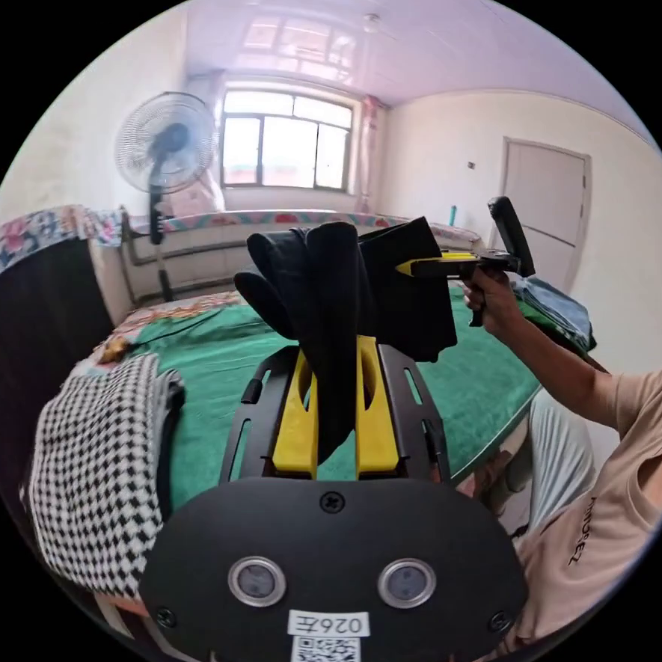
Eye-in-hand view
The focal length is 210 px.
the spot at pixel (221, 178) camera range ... 2.687 metres
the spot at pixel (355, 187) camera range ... 3.607 metres
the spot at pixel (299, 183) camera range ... 3.294 metres
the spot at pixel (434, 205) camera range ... 2.934 metres
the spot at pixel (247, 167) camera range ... 2.787 metres
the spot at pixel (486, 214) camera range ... 2.296 metres
